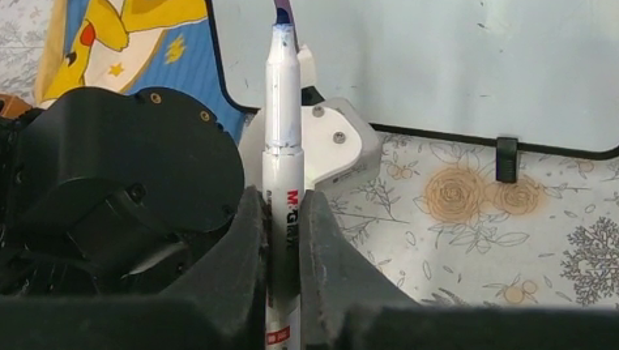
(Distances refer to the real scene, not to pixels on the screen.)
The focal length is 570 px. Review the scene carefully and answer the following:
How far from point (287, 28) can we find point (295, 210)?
0.041 metres

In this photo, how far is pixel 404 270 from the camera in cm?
38.9

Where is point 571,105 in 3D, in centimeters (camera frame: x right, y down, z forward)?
(15.8, -4.2, 34.1)

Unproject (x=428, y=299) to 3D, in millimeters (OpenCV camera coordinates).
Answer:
(78, 81, 377)

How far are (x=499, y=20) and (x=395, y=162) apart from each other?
0.133 m

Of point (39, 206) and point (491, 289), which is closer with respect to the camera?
point (39, 206)

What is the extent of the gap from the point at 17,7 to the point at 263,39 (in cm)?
43.1

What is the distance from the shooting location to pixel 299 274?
91 millimetres

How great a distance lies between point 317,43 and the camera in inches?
15.67

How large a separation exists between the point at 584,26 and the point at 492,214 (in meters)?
0.135

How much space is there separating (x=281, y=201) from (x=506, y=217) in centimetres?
29.1

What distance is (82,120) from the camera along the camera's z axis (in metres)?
0.177

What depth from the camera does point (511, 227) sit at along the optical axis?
0.379 metres

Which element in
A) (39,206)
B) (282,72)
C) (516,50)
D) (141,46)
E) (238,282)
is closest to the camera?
(238,282)

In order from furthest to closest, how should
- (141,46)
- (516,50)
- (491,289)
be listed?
(141,46) → (491,289) → (516,50)

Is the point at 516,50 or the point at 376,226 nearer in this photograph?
the point at 516,50

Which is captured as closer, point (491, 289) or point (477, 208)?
point (491, 289)

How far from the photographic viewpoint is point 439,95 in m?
0.377

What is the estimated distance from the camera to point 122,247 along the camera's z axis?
19.8cm

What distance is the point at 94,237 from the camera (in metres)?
0.198

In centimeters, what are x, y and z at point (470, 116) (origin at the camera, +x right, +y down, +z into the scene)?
(10.6, -3.9, 37.4)

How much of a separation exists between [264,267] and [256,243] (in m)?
0.012

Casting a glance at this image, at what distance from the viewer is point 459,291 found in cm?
37.2
